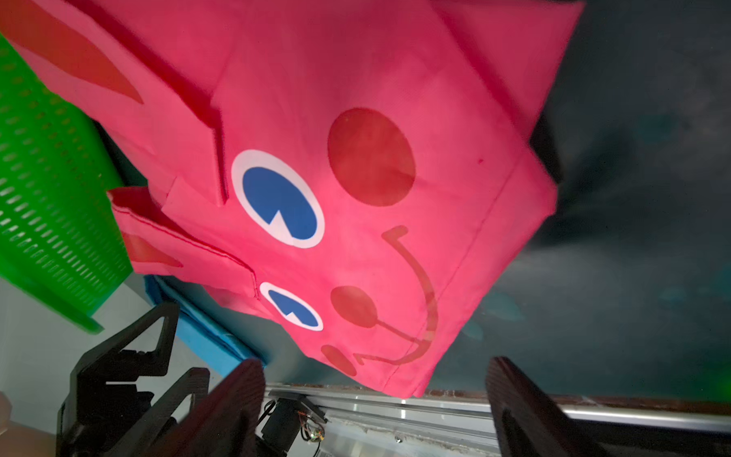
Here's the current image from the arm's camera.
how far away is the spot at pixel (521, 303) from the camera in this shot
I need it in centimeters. About 12.7 centimetres.
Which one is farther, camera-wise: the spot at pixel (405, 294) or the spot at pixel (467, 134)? The spot at pixel (405, 294).
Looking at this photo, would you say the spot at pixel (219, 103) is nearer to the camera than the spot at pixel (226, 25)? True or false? False.
